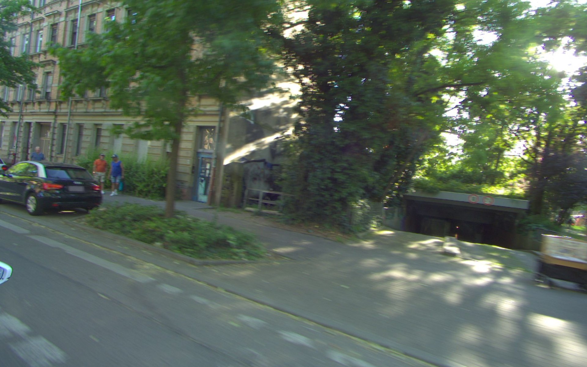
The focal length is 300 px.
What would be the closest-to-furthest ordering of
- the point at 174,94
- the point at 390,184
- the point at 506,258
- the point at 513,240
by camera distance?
the point at 174,94 < the point at 506,258 < the point at 390,184 < the point at 513,240

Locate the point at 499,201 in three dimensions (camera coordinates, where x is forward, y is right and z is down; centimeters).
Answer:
(1898, 1286, 58)

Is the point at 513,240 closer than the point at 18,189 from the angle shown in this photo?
No

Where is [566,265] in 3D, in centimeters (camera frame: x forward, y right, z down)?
(653, 589, 153)

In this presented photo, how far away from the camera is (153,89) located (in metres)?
5.19

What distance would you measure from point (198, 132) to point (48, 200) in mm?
7618

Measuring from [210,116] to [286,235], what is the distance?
7.71 m

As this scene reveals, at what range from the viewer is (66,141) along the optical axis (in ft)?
64.3

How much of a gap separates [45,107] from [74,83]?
17857 millimetres

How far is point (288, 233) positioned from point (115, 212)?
490cm

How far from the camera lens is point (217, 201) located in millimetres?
13697

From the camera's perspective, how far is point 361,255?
7.98m

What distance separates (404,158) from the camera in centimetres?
1666

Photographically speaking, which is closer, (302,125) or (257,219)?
(302,125)

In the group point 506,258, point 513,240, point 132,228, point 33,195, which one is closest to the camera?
point 132,228

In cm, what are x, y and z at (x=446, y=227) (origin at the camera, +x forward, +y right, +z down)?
(3746, 1880, 430)

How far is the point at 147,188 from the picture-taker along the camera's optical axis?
13.7 meters

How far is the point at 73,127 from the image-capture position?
19576 mm

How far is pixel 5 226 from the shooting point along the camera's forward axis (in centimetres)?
671

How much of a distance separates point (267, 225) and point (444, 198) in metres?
14.7

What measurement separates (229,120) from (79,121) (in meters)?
12.3

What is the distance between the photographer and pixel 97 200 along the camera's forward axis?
895 cm

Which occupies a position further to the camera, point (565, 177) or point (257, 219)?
point (565, 177)
